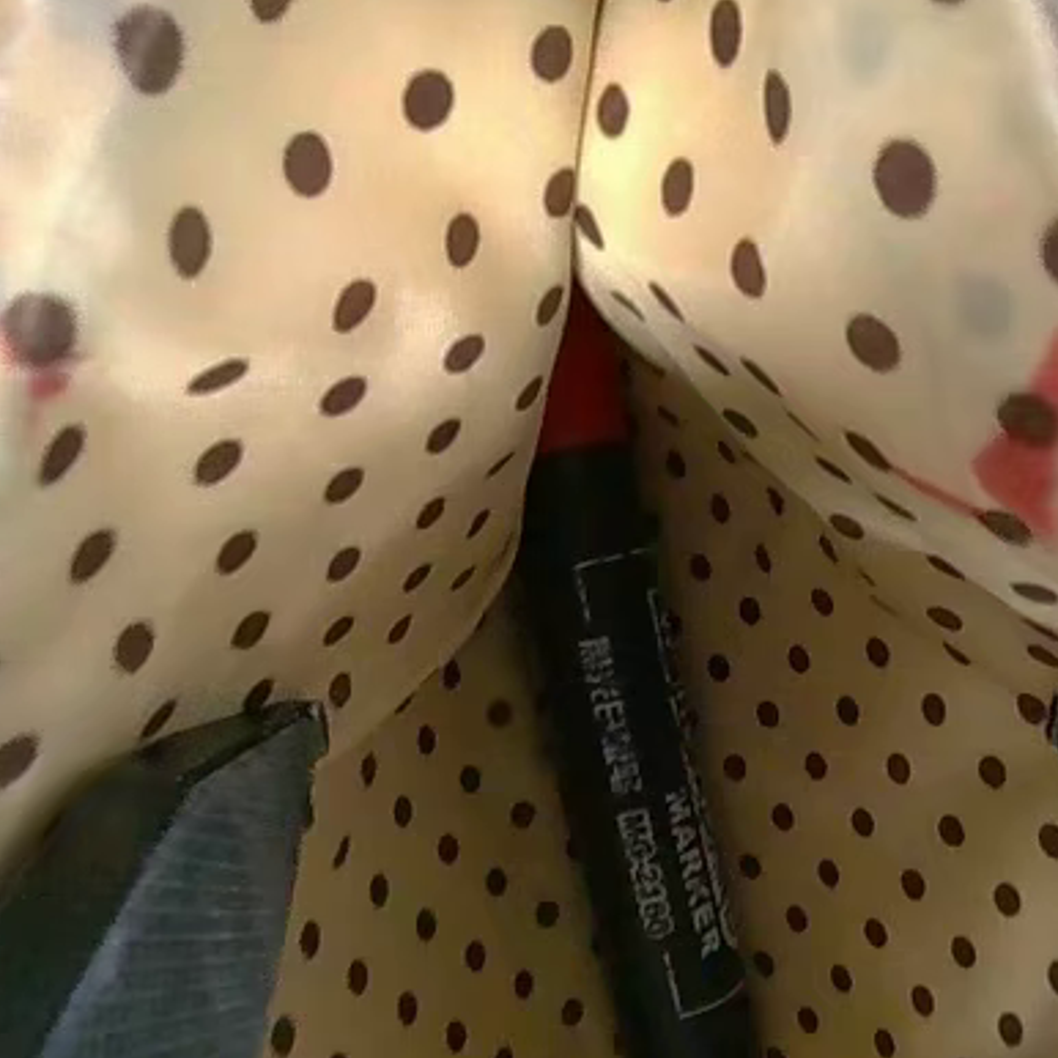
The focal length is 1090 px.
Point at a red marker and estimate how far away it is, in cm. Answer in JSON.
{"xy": [629, 859], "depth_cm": 13.9}
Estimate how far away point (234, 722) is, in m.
0.084
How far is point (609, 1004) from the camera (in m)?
0.152
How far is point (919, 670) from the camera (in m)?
0.127
